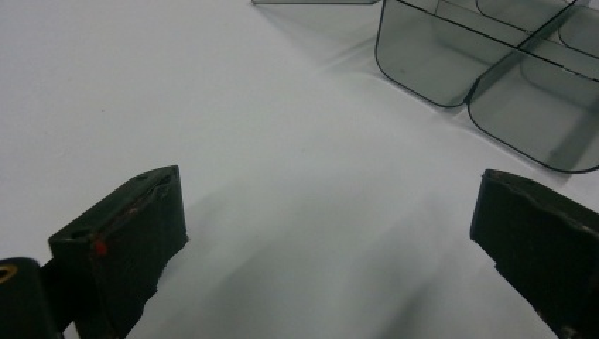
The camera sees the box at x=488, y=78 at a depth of 0.14m.
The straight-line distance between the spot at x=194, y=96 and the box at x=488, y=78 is 0.15m.
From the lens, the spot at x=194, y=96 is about 0.18m away.
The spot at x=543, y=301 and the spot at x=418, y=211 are 0.06m apart.
